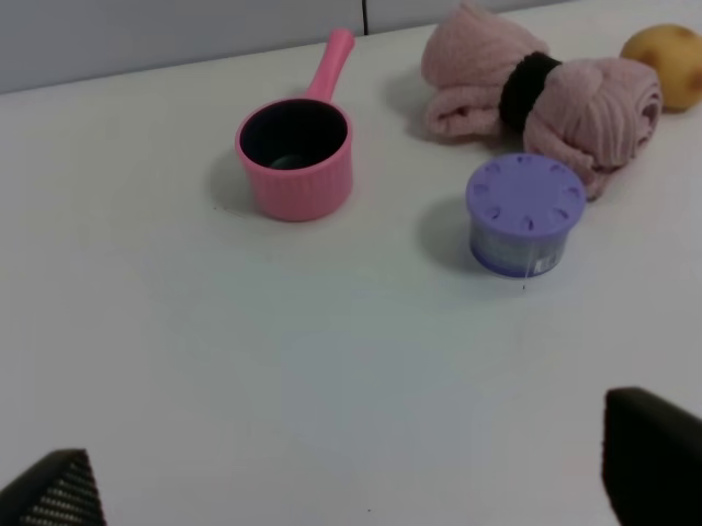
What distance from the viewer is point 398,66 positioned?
0.634m

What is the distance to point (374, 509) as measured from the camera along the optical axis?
1.175 feet

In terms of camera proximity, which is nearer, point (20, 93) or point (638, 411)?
point (638, 411)

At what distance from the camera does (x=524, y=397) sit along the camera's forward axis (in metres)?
0.396

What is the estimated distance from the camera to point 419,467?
37.2 cm

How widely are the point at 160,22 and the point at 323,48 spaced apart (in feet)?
0.513

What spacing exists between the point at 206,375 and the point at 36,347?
119mm

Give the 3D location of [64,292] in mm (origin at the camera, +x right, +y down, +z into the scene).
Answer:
(-206, 19, 473)

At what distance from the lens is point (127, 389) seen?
41.7 cm

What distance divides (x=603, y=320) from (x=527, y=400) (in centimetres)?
8.0

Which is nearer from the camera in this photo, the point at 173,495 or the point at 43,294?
the point at 173,495

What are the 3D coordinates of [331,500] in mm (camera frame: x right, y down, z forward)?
(-14, 127, 363)

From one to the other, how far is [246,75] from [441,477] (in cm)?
43.2

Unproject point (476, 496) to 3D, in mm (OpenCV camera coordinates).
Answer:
(64, 124, 359)

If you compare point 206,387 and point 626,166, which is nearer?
point 206,387

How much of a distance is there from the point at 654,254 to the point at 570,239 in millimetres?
55

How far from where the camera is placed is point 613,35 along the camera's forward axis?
25.01 inches

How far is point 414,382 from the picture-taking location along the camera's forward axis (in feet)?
1.336

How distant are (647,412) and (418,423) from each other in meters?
0.292

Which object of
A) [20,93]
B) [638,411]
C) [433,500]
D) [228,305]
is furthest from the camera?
[20,93]

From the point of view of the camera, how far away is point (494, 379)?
40.5cm

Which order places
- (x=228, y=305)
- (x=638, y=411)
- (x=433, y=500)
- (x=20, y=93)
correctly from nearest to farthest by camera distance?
(x=638, y=411) → (x=433, y=500) → (x=228, y=305) → (x=20, y=93)

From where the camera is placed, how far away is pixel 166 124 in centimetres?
59.5
